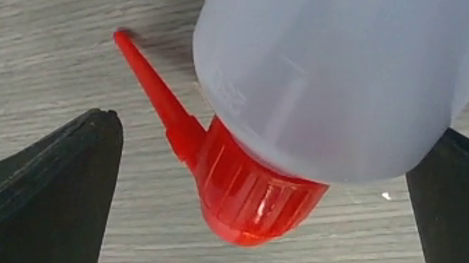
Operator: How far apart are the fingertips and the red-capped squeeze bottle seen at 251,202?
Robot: 2.6 cm
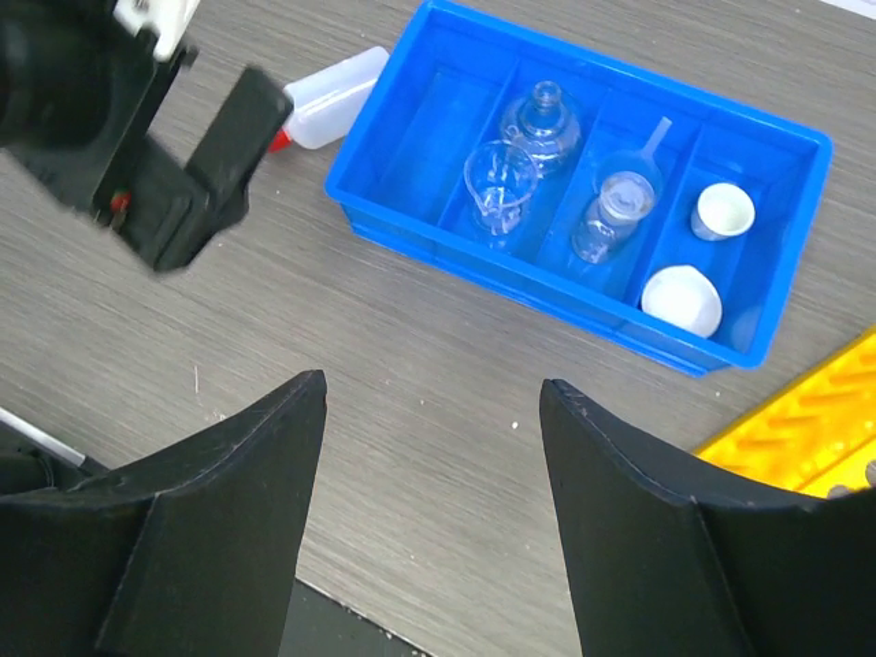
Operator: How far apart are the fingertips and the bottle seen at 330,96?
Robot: 40.1 cm
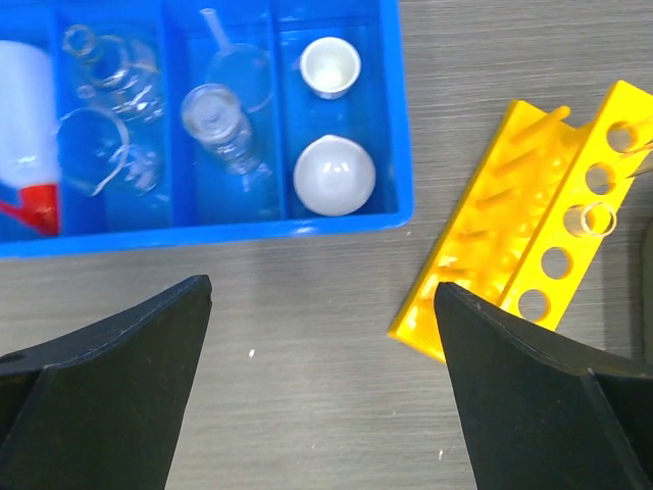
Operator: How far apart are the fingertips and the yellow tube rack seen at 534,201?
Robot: 24.7 cm
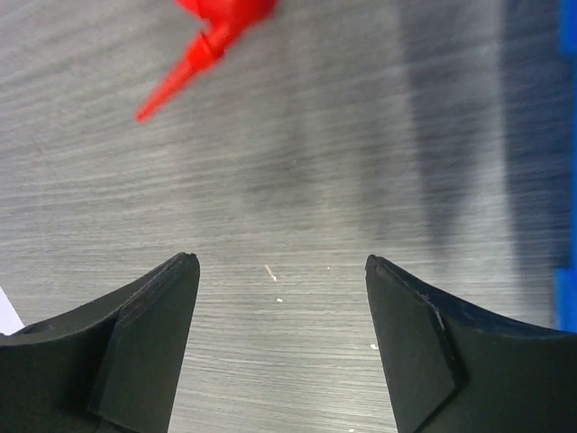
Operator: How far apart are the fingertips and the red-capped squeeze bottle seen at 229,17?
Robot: 10.0 cm
